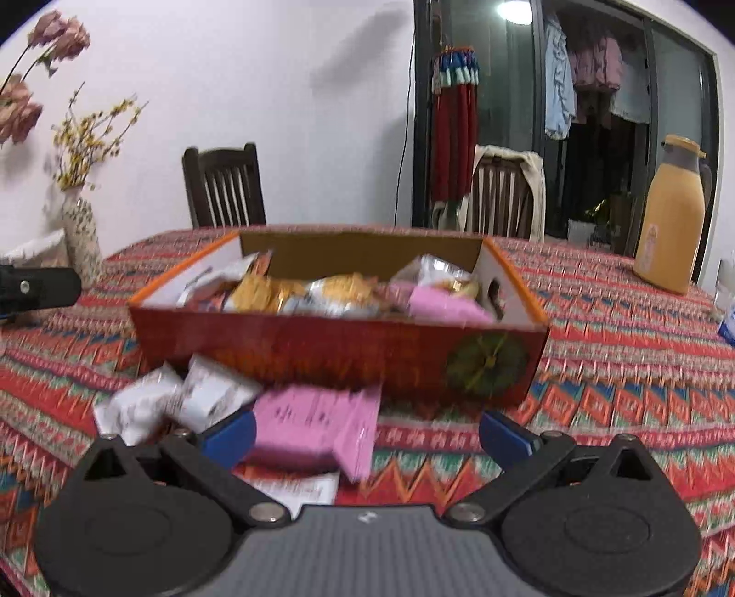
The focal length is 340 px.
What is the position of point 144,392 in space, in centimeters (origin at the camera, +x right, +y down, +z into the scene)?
(-17.3, 4.7, 22.0)

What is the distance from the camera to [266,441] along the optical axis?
0.185 metres

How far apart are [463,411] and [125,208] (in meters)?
0.855

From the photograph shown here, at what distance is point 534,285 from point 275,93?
145.1cm

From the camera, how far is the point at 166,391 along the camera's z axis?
0.744 feet

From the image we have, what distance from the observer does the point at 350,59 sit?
1.493m

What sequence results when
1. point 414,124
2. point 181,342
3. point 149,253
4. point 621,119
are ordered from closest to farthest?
point 181,342, point 149,253, point 414,124, point 621,119

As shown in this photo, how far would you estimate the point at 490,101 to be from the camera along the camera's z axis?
1632 mm

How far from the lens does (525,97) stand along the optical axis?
1.544 m

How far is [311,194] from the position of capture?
188.8cm

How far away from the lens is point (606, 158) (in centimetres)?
269.7

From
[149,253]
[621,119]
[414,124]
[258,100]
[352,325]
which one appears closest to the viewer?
[352,325]

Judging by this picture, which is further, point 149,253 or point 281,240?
point 149,253

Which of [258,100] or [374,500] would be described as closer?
[374,500]

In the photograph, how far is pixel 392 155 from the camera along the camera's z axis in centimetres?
178.9

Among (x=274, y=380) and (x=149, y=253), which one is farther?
(x=149, y=253)

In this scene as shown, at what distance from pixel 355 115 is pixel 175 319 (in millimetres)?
1901

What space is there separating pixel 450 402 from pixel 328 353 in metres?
0.096

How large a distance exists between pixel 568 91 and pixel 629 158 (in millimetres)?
1656

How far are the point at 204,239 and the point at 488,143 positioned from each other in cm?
180.7

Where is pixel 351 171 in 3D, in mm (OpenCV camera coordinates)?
(-104, -937, 1845)

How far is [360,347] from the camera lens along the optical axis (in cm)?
22.3

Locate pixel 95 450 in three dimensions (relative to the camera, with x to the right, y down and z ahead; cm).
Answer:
(-7.2, 3.1, 6.4)
